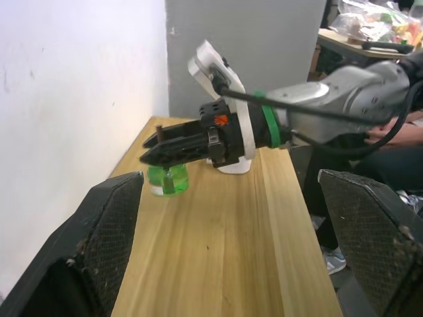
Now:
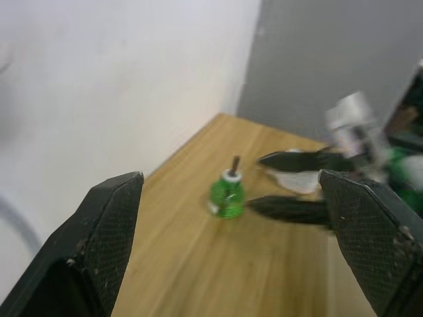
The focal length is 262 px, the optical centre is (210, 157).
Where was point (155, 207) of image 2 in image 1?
hidden
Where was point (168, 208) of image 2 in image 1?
hidden
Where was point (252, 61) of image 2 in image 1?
[172, 61]
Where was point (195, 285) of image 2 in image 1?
[163, 281]
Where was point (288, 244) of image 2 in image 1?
[237, 221]
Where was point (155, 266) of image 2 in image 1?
hidden
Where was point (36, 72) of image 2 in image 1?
out of view
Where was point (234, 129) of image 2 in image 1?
hidden
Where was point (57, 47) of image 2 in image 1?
out of view
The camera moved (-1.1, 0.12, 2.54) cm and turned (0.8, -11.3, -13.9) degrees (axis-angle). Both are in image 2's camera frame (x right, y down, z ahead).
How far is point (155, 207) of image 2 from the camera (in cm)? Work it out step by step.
Same point in image 1: hidden, so can't triangulate
Depth ≈ 31.2 cm
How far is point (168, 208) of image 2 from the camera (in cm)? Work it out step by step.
Same point in image 1: hidden, so can't triangulate
Depth ≈ 31.2 cm
